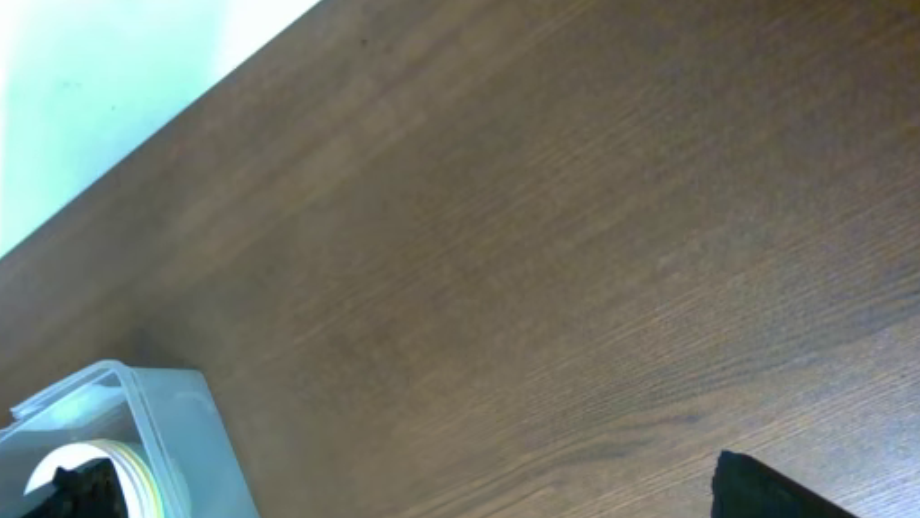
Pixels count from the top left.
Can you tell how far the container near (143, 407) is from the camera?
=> 15.6 inches.
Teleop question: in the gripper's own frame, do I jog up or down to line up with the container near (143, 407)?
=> Down.
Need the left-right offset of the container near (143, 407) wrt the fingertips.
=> 7.1 inches left.
